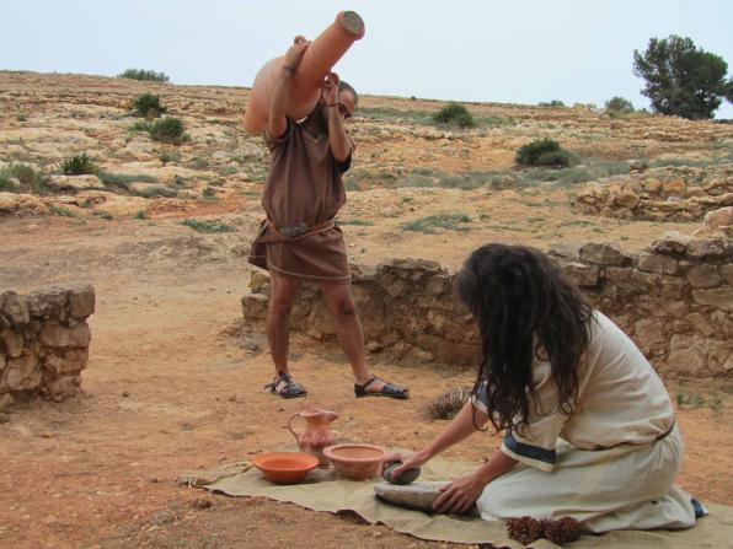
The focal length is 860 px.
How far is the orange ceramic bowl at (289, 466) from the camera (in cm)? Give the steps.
Endpoints: (252, 464), (319, 464)
Real span: about 26.8 cm
Span in the image = 319 - 252 = 67 px
Depth = focal length * real span / span in the image = 860 * 26.8 / 67 = 344.0 cm
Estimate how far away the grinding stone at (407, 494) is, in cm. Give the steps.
Endpoints: (374, 484), (447, 484)
Real span: about 25.5 cm
Span in the image = 447 - 374 = 73 px
Depth = focal length * real span / span in the image = 860 * 25.5 / 73 = 300.4 cm
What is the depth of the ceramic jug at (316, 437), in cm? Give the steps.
Endpoints: (322, 409), (322, 465)
Real span: about 24.4 cm
Span in the image = 465 - 409 = 56 px
Depth = focal length * real span / span in the image = 860 * 24.4 / 56 = 374.7 cm
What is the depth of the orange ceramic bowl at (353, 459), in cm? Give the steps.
Endpoints: (322, 453), (385, 453)
Real span: about 25.2 cm
Span in the image = 385 - 322 = 63 px
Depth = focal length * real span / span in the image = 860 * 25.2 / 63 = 344.0 cm
